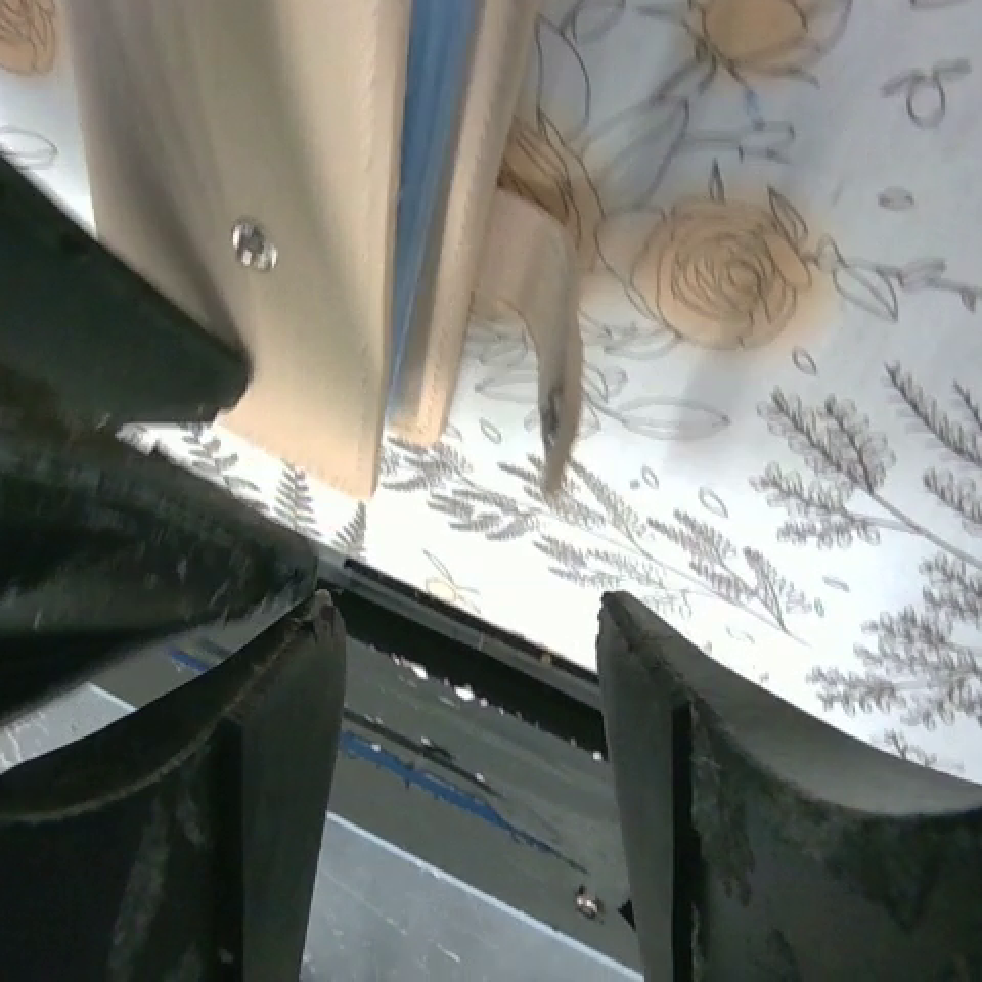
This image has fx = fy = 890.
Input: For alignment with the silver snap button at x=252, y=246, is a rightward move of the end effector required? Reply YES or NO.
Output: NO.
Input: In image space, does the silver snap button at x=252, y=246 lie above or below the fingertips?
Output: Above.
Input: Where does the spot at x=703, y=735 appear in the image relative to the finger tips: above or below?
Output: Below.
